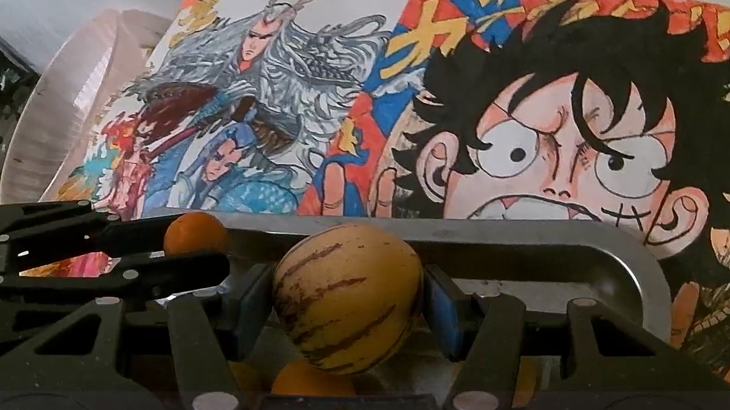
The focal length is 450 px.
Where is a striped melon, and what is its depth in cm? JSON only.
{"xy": [346, 285], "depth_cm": 12.0}
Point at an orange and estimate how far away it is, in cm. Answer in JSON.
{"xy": [194, 232], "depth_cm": 20.5}
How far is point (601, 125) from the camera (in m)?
0.173
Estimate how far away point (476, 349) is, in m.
0.071
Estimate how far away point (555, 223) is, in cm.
15.6
